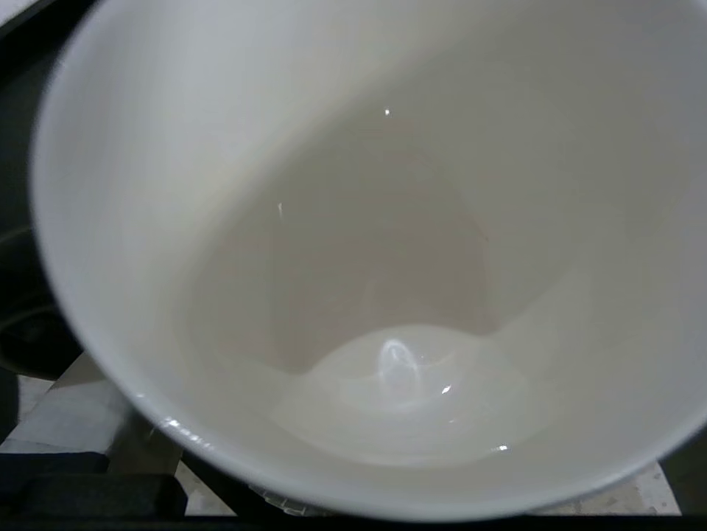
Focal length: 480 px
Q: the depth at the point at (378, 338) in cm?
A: 13.1 centimeters
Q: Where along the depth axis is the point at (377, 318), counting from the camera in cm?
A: 13.2 centimeters
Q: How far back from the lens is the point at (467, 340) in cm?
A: 12.7 centimeters
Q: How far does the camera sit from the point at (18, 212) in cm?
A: 18.2 centimeters
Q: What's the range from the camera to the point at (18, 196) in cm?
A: 18.4 centimeters
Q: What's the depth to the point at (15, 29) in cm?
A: 19.7 centimeters
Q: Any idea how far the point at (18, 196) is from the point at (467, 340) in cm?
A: 17.5 centimeters
